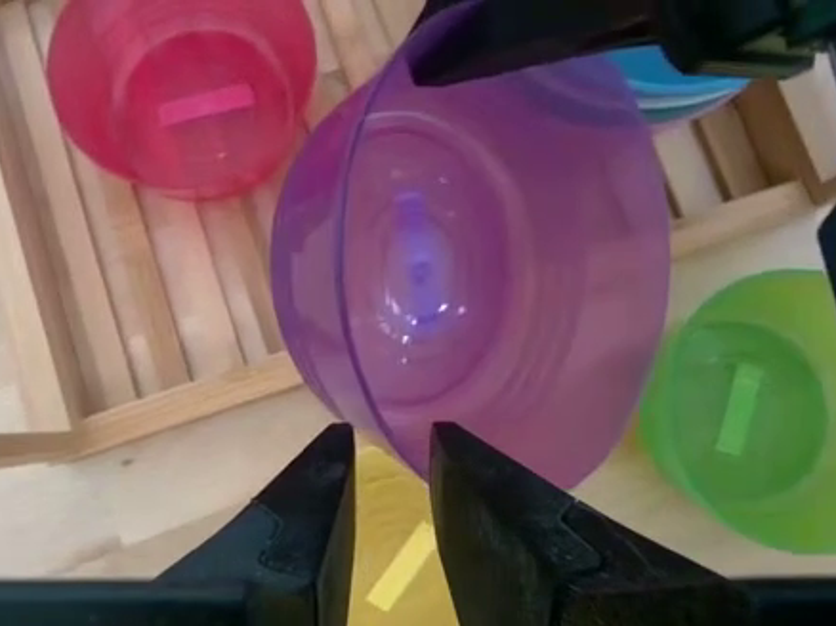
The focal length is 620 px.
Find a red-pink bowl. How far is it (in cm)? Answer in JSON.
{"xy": [178, 86], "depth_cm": 31.4}
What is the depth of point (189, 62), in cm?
31.6
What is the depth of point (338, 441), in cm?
9.6
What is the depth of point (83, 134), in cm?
27.8
